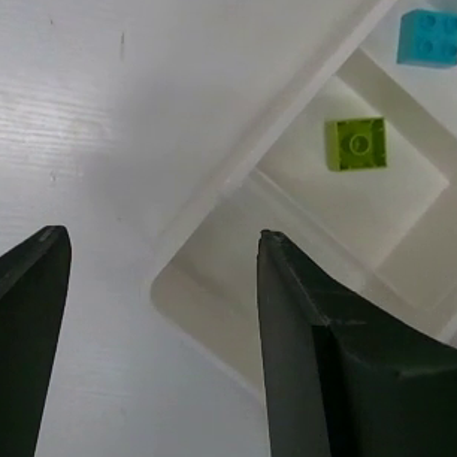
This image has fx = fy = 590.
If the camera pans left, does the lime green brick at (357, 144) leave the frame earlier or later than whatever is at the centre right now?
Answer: Earlier
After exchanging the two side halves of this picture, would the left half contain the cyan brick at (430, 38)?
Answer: Yes
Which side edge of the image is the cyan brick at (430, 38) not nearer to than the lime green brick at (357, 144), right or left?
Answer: Left
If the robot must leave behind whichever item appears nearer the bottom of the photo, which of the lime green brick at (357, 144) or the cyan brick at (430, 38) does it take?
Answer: The cyan brick
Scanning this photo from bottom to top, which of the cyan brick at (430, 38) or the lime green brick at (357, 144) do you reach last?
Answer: The cyan brick
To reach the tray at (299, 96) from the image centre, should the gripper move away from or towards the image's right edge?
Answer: Towards
